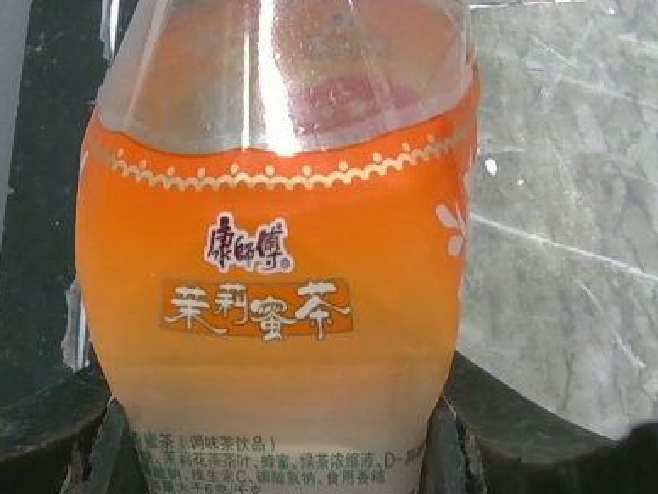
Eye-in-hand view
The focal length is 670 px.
> distance camera the spot at pixel (189,114)
82 mm
> Tell which is farther away: the spot at pixel (589,34) or the spot at pixel (323,226).
The spot at pixel (589,34)
> Quick one: depth of the spot at pixel (251,260)?
79 mm
> Roughly how far is the spot at pixel (614,342) from the spot at pixel (224,364) in the actual scene?
250 mm
> Depth to the spot at pixel (224,364), please.
81 mm
> how far is the spot at pixel (589,34) from the spot at pixel (323,226) in real life
289 mm
